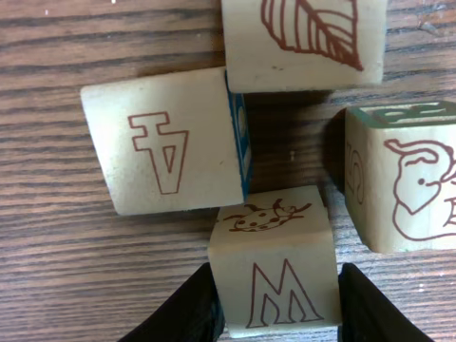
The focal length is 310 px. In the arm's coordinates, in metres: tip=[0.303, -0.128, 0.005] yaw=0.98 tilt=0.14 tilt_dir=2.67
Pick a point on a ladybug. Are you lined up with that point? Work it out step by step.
Ladybug: pixel (263, 219)
Spot straight below the gripper: (268, 281)
Gap right in the image ≈ -0.001 m
Gap up in the image ≈ 0.022 m
Image right, in the arm's axes = (cos(yaw), sin(yaw)) = (cos(0.98), sin(0.98)) = (0.557, 0.830)
Image up, in the arm's axes = (-sin(yaw), cos(yaw)) = (-0.830, 0.557)
Move = gap right * image right + gap up * image up = -0.001 * (0.557, 0.830) + 0.022 * (-0.830, 0.557) = (-0.019, 0.011) m
New position = tip + move = (0.303, -0.128) + (-0.019, 0.011) = (0.284, -0.117) m
Length of the move = sqrt((-0.019)^2 + 0.011^2) = 0.022 m
Lined up (within 0.02 m)? 0.022 >= 0.02, so no
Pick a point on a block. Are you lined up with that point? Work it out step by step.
Block: pixel (166, 119)
Spot straight below the gripper: (268, 281)
Gap right in the image ≈ -0.020 m
Gap up in the image ≈ 0.052 m
Image right, in the arm's axes = (cos(yaw), sin(yaw)) = (cos(0.98), sin(0.98)) = (0.557, 0.830)
Image up, in the arm's axes = (-sin(yaw), cos(yaw)) = (-0.830, 0.557)
Move = gap right * image right + gap up * image up = -0.020 * (0.557, 0.830) + 0.052 * (-0.830, 0.557) = (-0.054, 0.012) m
New position = tip + move = (0.303, -0.128) + (-0.054, 0.012) = (0.249, -0.116) m
Length of the move = sqrt((-0.054)^2 + 0.012^2) = 0.055 m
Lined up (within 0.02 m)? 0.055 >= 0.02, so no
